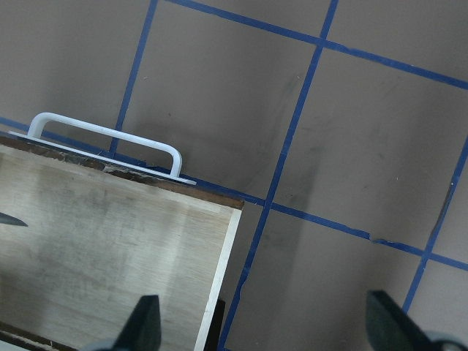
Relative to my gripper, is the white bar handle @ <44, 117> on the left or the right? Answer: left
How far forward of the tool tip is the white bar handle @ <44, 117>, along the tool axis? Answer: 21.7 cm
